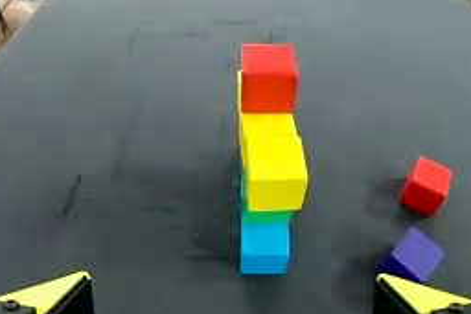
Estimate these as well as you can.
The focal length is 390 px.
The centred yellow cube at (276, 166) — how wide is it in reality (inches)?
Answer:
1.3 inches.
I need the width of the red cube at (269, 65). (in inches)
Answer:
1.2 inches.
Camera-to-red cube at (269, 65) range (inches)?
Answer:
8.3 inches.
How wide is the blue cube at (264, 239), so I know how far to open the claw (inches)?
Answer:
1.2 inches.
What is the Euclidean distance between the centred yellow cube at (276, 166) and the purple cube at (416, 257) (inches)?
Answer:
4.7 inches.
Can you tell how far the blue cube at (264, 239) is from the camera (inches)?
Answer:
9.2 inches.
